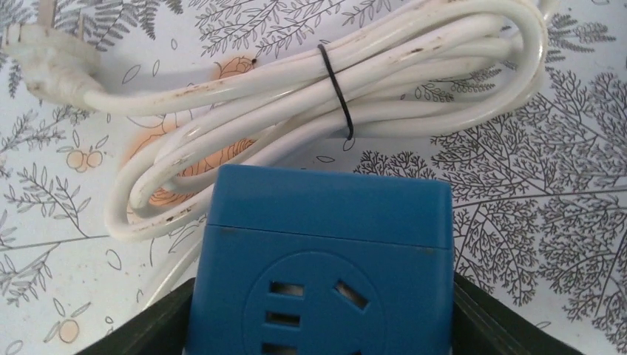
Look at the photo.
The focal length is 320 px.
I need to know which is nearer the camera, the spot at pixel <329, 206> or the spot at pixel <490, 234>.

the spot at pixel <329, 206>

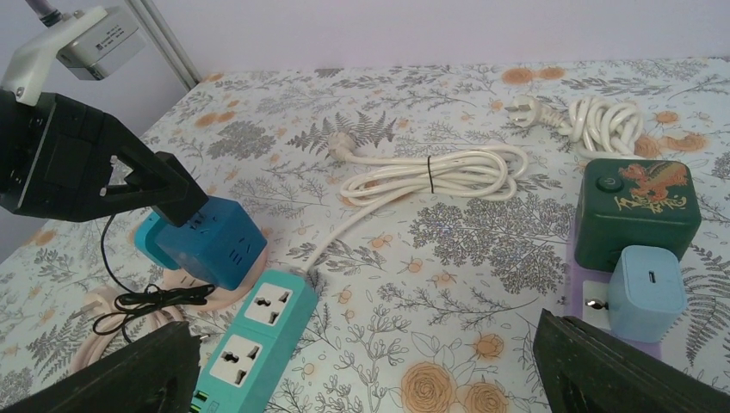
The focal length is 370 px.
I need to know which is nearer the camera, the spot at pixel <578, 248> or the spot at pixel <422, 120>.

the spot at pixel <578, 248>

